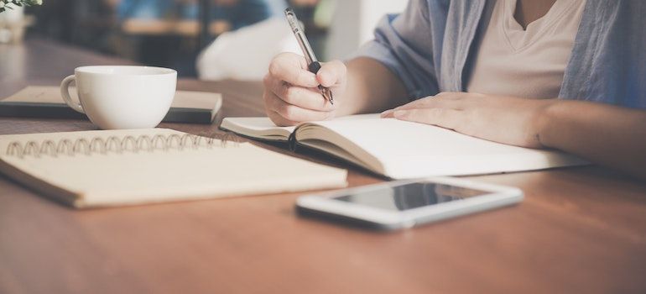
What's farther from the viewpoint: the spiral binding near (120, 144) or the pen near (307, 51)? I'd go with the pen.
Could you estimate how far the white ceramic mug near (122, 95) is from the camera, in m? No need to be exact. Close to 0.98m.
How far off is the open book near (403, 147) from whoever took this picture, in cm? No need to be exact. Close to 88cm.
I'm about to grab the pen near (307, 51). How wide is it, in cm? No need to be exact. 1cm wide.
